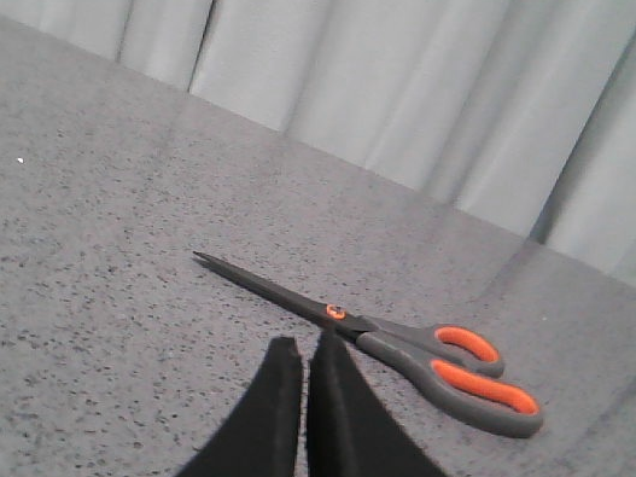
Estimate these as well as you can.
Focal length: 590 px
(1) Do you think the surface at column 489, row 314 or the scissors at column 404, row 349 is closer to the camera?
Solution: the scissors at column 404, row 349
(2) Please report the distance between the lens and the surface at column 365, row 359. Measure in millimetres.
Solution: 308 millimetres
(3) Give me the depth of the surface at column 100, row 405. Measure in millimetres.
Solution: 206 millimetres
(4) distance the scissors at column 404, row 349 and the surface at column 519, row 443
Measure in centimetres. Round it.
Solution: 7 centimetres
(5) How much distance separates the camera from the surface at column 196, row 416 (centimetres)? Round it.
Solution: 22 centimetres
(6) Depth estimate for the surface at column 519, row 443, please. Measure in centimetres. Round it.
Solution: 30 centimetres
